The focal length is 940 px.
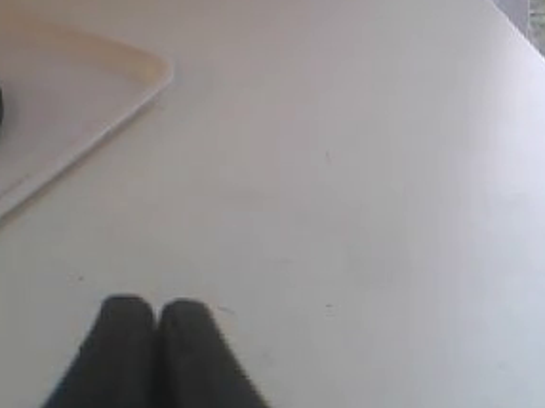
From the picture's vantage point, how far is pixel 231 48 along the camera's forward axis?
543mm

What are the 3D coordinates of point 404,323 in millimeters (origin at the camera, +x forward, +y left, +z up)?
(370, -49, -44)

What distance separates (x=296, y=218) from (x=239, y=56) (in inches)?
5.95

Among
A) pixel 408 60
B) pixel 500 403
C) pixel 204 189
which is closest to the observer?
pixel 500 403

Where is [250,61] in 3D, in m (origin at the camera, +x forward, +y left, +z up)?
(0.531, 0.012, 0.080)

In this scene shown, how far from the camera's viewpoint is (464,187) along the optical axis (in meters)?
0.441

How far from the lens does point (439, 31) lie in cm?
56.4

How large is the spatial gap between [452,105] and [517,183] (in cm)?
6.9

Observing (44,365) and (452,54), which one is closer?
(44,365)

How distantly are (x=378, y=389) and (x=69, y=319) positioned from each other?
0.388 ft

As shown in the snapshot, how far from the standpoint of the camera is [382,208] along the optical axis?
426mm

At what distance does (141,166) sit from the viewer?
0.446 meters

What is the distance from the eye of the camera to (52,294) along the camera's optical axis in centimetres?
37.5

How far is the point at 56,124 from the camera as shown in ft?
1.556

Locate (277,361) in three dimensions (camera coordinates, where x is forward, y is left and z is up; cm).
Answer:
(35.2, -0.1, -5.7)

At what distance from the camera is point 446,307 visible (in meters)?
0.379

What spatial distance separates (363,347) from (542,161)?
0.505ft

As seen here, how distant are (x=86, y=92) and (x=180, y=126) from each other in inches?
2.48

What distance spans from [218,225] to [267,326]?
64 millimetres

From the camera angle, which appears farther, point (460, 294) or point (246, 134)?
point (246, 134)

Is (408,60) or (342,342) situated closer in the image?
(342,342)

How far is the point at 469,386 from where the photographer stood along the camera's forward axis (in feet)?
1.141

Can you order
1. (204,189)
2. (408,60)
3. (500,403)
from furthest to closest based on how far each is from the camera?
(408,60) > (204,189) > (500,403)
